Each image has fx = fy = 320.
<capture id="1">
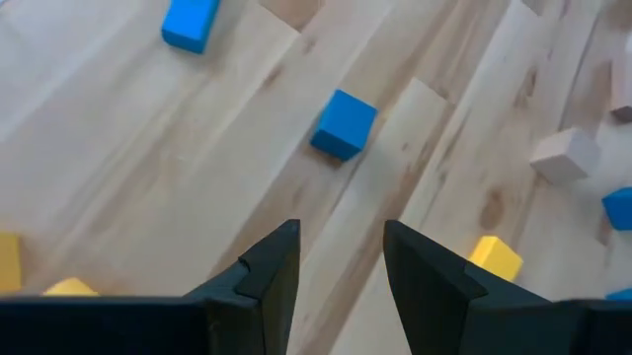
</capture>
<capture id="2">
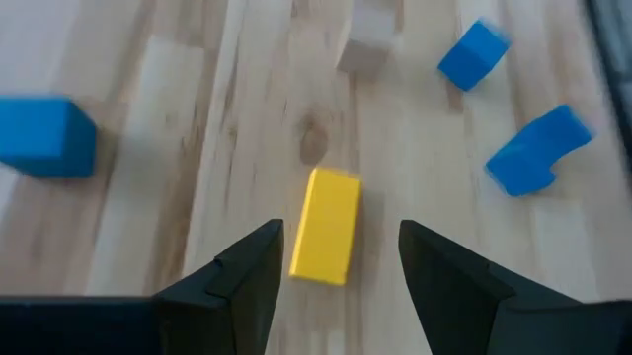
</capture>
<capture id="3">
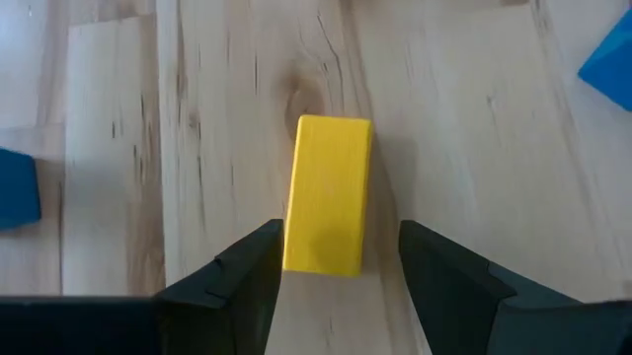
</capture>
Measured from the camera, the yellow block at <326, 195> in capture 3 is 11.6 centimeters away.
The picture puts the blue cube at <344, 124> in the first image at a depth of 19.7 centimeters.
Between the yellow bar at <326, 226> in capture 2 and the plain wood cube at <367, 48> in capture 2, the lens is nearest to the yellow bar.
